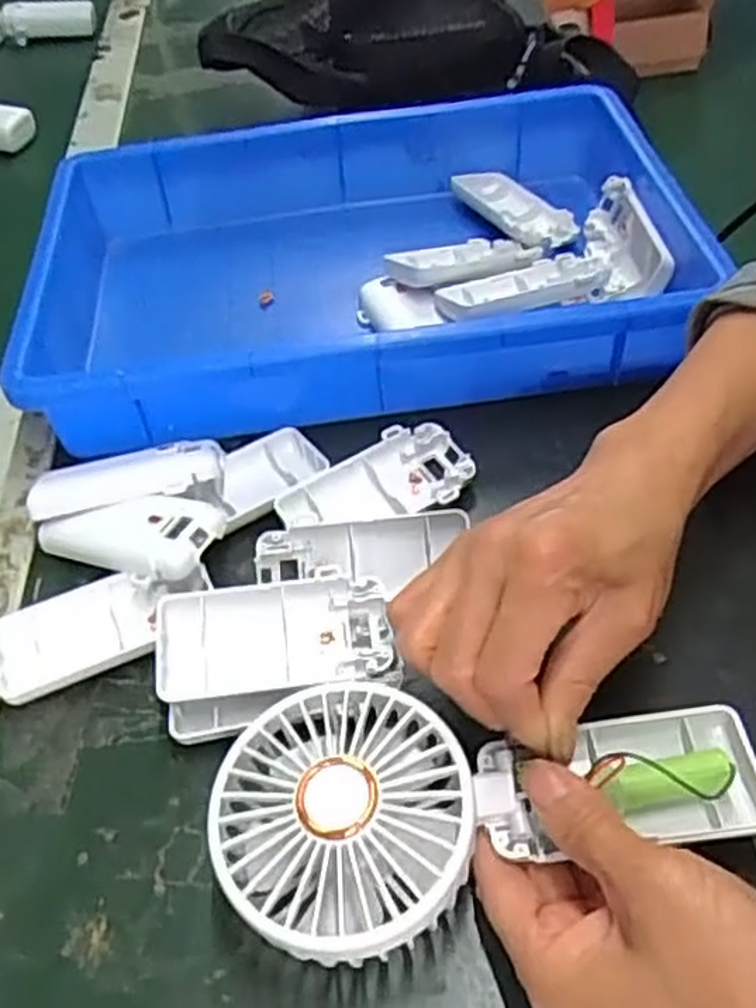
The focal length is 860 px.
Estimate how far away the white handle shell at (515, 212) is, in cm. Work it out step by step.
Endpoints: (454, 176), (571, 243)
Real size ≈ 8.9 cm
Size in pixels = √((571 − 454)² + (243 − 176)²) = 135 px
Distance = focal length × real size ÷ size in pixels = 860 × 8.9 ÷ 135 = 56.7 cm
